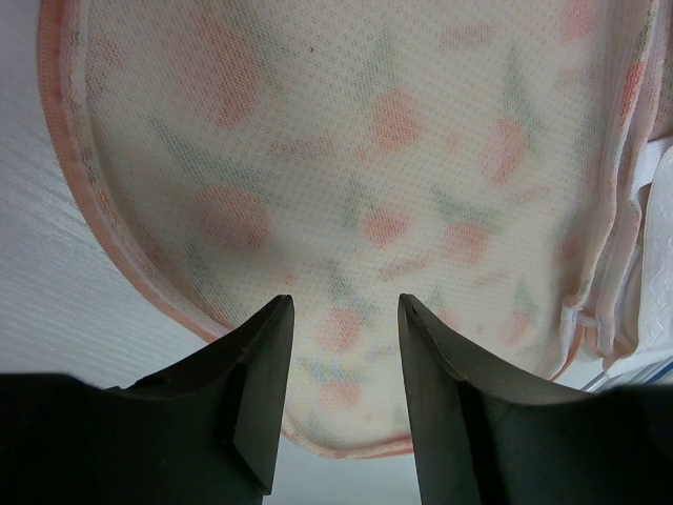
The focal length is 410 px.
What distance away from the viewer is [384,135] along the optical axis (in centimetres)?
14.2

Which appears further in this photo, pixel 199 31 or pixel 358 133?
pixel 358 133

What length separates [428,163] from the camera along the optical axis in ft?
0.510

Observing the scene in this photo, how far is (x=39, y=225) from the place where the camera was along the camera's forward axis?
0.398 feet

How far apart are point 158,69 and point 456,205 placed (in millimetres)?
119

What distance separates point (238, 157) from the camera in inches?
5.04

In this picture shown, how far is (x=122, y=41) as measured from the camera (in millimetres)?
104

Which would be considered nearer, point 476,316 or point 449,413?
point 449,413

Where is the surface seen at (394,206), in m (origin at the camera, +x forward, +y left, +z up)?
(0.161, -0.021, 0.018)

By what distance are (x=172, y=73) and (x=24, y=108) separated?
3.8cm

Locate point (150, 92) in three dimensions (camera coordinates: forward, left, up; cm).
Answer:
(11.0, 5.2, 4.4)

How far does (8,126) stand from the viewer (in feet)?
0.347

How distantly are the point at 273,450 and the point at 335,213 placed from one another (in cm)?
8.2

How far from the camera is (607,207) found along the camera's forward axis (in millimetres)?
207

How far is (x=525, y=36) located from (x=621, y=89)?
0.177 ft

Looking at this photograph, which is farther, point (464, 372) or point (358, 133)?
point (358, 133)

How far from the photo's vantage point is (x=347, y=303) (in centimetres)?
18.1
